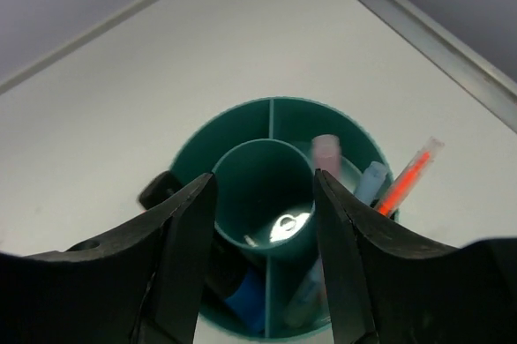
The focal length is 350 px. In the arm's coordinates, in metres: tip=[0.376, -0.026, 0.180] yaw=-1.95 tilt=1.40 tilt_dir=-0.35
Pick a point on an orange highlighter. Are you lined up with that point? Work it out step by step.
Orange highlighter: pixel (411, 174)
Spot straight below the gripper: (296, 230)
Gap right in the image ≈ 0.072 m
Gap up in the image ≈ 0.022 m
Image right, in the arm's axes = (cos(yaw), sin(yaw)) = (cos(-1.95), sin(-1.95)) = (-0.370, -0.929)
Image up, in the arm's axes = (-sin(yaw), cos(yaw)) = (0.929, -0.370)
Move = gap right * image right + gap up * image up = 0.072 * (-0.370, -0.929) + 0.022 * (0.929, -0.370) = (-0.006, -0.075) m
Target = tip + move = (0.376, -0.026) + (-0.006, -0.075) = (0.370, -0.101) m
Length of the move = sqrt((-0.006)^2 + (-0.075)^2) = 0.075 m
Lined up (within 0.02 m)? 0.075 >= 0.02, so no
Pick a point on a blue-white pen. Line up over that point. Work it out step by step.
Blue-white pen: pixel (374, 175)
Spot straight below the gripper: (296, 230)
Gap right in the image ≈ 0.049 m
Gap up in the image ≈ 0.013 m
Image right, in the arm's axes = (cos(yaw), sin(yaw)) = (cos(-1.95), sin(-1.95)) = (-0.370, -0.929)
Image up, in the arm's axes = (-sin(yaw), cos(yaw)) = (0.929, -0.370)
Move = gap right * image right + gap up * image up = 0.049 * (-0.370, -0.929) + 0.013 * (0.929, -0.370) = (-0.006, -0.050) m
Target = tip + move = (0.376, -0.026) + (-0.006, -0.050) = (0.370, -0.076) m
Length of the move = sqrt((-0.006)^2 + (-0.050)^2) = 0.050 m
Already lined up (within 0.02 m)? 0.050 >= 0.02, so no
